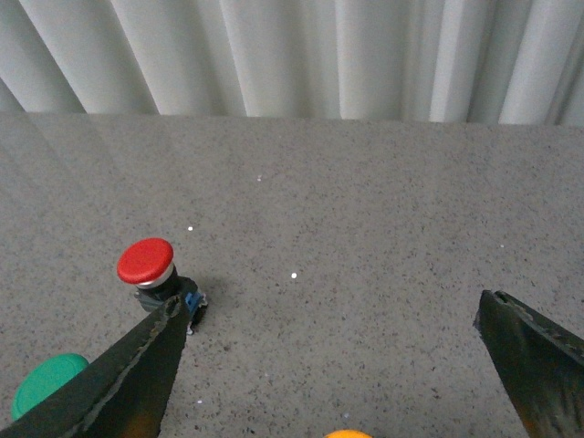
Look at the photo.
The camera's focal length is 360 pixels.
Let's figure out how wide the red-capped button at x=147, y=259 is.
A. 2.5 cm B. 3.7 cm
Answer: B.
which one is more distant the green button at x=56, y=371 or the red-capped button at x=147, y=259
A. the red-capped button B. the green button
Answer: A.
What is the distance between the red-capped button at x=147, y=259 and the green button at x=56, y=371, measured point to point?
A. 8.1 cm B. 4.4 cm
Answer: A.
